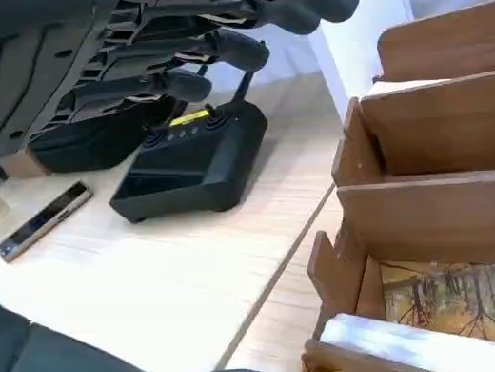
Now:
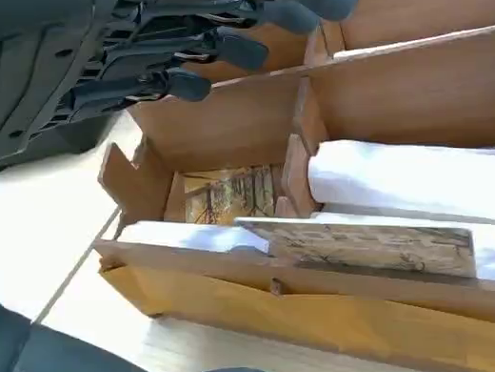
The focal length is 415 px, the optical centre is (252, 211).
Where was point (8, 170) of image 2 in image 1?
[146, 223]
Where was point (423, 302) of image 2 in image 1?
out of view
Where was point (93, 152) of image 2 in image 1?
[236, 211]
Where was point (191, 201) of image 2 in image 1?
[393, 294]
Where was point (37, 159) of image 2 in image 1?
[176, 214]
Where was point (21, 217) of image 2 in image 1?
[166, 274]
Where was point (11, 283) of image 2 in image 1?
[165, 348]
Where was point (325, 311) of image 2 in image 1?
out of view
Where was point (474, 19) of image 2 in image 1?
out of view
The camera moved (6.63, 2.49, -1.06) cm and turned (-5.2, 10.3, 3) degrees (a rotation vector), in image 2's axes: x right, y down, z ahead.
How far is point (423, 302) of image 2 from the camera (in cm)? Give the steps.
Match in image 1: out of view, so can't triangulate
Estimated depth ≈ 13.0 cm
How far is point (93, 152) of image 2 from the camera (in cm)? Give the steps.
Match in image 1: (236, 211)
Lens distortion: small
Without the rotation = (236, 211) rotated by (5.2, -10.3, -3) degrees = (159, 176)
Shift in x = 159 − 93 = 66 px
Pixels from centre = 159 − 252 = -93 px
Depth = (focal length × move right − pixels from centre × move ahead) / shift = (415 × 6.63 − (-93) × (-1.06)) / 66 = (2751.45 − 98.58) / 66 = 2652.87 / 66 = 40.2 cm
